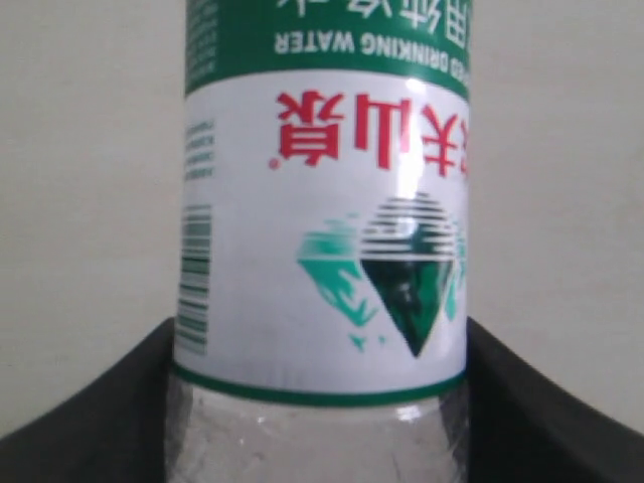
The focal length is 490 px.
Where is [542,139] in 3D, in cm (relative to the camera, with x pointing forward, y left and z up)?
(29.1, -12.9, 4.8)

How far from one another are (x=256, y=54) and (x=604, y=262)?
25.6 cm

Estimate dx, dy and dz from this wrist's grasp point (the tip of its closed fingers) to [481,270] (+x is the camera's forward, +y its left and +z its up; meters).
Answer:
(0.153, -0.089, 0.005)

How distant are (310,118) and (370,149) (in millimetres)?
10

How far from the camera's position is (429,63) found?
0.081 metres

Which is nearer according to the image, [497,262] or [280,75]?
[280,75]

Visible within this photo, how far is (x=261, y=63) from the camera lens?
0.255 feet

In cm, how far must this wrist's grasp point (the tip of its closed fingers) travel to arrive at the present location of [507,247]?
18.8

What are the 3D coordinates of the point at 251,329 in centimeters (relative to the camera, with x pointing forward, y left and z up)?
(7.8, 1.1, -1.7)

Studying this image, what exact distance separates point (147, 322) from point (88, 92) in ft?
0.504

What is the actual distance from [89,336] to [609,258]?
0.289 meters

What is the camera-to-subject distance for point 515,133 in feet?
0.960

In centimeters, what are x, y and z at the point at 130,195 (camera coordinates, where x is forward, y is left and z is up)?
(29.9, 11.4, 1.6)

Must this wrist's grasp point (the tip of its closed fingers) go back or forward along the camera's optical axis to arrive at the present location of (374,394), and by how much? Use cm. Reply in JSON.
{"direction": "back", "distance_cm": 4.3}

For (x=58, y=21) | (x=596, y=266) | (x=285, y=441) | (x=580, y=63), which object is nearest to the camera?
(x=285, y=441)

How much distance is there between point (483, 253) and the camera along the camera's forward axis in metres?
0.276

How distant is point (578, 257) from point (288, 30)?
0.813 feet

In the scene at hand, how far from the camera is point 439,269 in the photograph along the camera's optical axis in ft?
0.267

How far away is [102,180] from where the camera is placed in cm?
30.3

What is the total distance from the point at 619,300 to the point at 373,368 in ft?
0.790

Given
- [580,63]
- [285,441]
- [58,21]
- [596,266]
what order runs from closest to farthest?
[285,441], [596,266], [580,63], [58,21]

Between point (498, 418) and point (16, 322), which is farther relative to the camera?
point (16, 322)

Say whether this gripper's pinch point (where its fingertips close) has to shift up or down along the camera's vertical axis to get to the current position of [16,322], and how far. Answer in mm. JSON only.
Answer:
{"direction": "down", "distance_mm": 25}

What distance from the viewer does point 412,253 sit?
0.079 m

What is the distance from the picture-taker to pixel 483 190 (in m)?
0.285

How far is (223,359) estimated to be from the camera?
0.080m

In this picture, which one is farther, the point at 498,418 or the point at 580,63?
the point at 580,63
